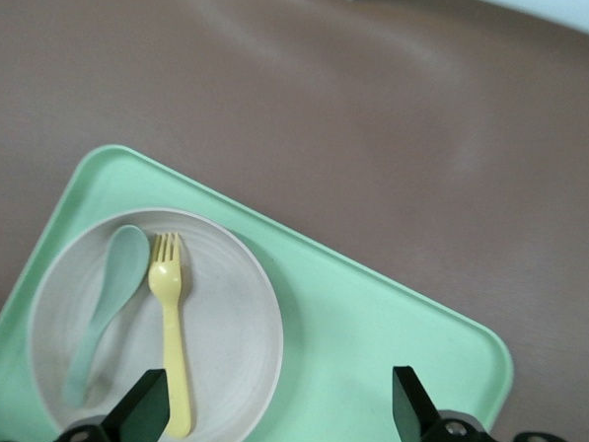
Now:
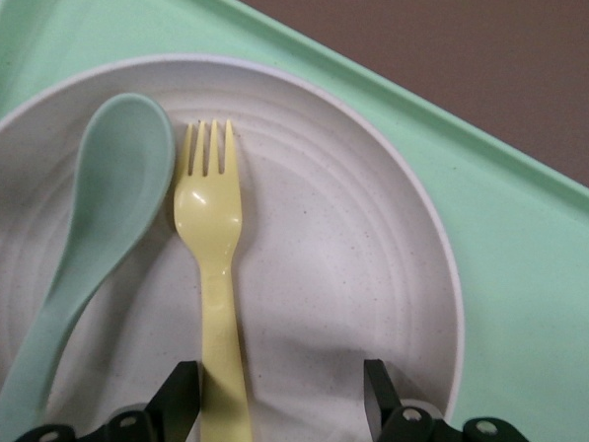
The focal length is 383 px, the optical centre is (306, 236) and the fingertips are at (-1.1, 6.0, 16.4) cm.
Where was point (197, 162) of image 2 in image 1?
[160, 254]
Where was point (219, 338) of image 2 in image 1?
[172, 343]
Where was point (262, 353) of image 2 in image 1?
[196, 352]
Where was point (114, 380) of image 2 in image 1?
[122, 366]
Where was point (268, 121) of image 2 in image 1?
[197, 233]
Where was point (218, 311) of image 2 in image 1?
[170, 328]
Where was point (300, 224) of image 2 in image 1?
[214, 283]
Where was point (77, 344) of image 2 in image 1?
[104, 346]
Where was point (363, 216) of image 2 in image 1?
[244, 279]
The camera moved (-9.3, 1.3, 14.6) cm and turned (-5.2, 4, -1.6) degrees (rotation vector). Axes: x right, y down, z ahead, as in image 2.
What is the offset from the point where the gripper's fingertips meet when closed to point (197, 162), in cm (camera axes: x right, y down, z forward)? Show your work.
In image 1: (160, 254)
Lens distortion: small
Without the rotation = (160, 254) rotated by (5.2, -4, 1.6) degrees = (128, 215)
Disparity in x = 128 - 197 = -69 px
Pixels from centre = 128 - 306 = -178 px
Depth = (focal length * move right - pixels from centre * move ahead) / disparity = (383 * (-9.3) - (-178) * 14.6) / (-69) = (-3561.9 - (-2598.8)) / (-69) = -963.1 / (-69) = 14.0 cm
Right of the camera = (x - centre x) * depth / focal length = (197 - 306) * 14.0 / 383 = -4.0 cm
Down from the camera = (y - centre y) * depth / focal length = (162 - 236) * 14.0 / 383 = -2.7 cm
From the fingertips = (right, down, depth) - fingertips = (-4.0, -2.7, 14.0) - (-1.1, 6.0, 16.4) = (-2.9, -8.7, -2.4) cm
Would the fingertips close on that exact spot? no
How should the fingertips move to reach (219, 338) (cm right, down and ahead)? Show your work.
In image 1: (172, 343)
Lens distortion: small
Without the rotation = (172, 343) rotated by (5.2, -4, 1.6) degrees = (142, 305)
Disparity in x = 142 - 219 = -77 px
Pixels from centre = 142 - 306 = -164 px
Depth = (focal length * move right - pixels from centre * move ahead) / disparity = (383 * (-9.3) - (-164) * 14.6) / (-77) = (-3561.9 - (-2394.4)) / (-77) = -1167.5 / (-77) = 15.2 cm
Right of the camera = (x - centre x) * depth / focal length = (219 - 306) * 15.2 / 383 = -3.5 cm
Down from the camera = (y - centre y) * depth / focal length = (338 - 236) * 15.2 / 383 = 4.0 cm
From the fingertips = (right, down, depth) - fingertips = (-3.5, 4.0, 15.2) - (-1.1, 6.0, 16.4) = (-2.4, -2.0, -1.2) cm
Would the fingertips close on that exact spot? no
